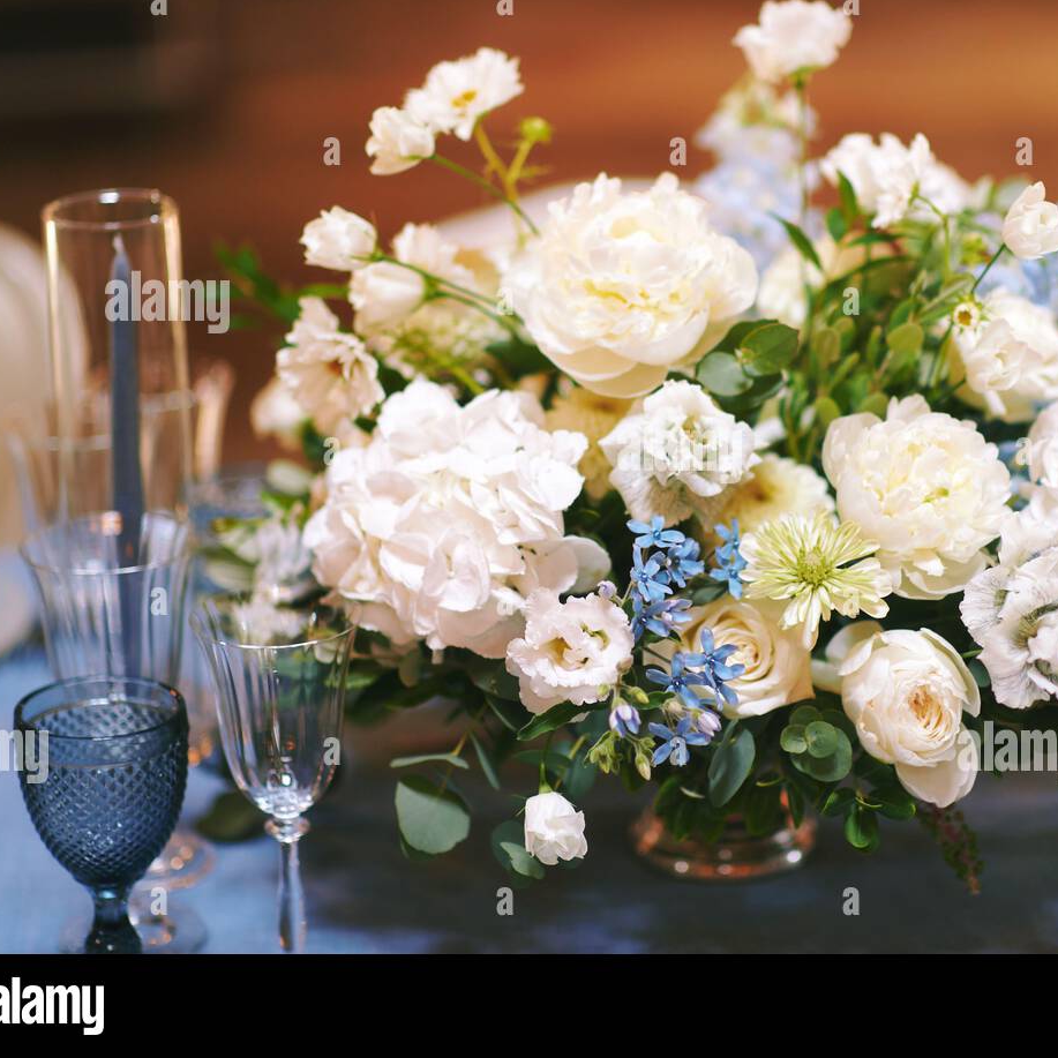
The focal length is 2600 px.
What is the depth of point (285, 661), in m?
1.27
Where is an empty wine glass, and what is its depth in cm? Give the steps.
Position in the image: (278, 715)
Endpoints: (265, 601), (302, 948)
Apparent size = √((302 - 265)² + (948 - 601)²) = 349 px
True size ≈ 17.3 cm
Depth = focal length · true size / apparent size = 2600 · 17.3 / 349 = 128.9 cm
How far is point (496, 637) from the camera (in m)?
1.30
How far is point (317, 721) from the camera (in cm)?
129.0
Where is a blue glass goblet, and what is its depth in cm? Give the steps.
Position in the image: (104, 787)
Endpoints: (98, 676), (113, 952)
Apparent size = √((113 - 98)² + (952 - 676)²) = 276 px
True size ≈ 13.7 cm
Depth = focal length · true size / apparent size = 2600 · 13.7 / 276 = 129.1 cm
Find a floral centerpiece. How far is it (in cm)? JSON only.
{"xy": [767, 487], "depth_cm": 134.9}
